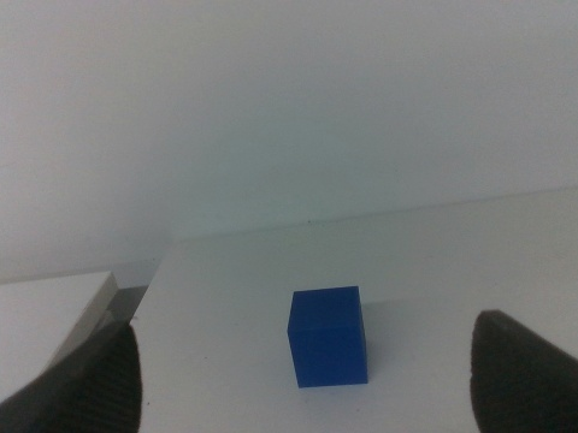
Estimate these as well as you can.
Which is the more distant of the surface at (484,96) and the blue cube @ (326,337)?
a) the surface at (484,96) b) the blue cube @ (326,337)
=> a)
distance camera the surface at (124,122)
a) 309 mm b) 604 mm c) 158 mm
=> b)
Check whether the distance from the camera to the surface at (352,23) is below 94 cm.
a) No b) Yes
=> b)
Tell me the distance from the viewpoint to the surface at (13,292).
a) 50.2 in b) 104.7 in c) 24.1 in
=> c)
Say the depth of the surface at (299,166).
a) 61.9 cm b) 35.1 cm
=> a)
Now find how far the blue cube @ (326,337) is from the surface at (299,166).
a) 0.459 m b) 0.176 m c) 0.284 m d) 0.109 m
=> c)
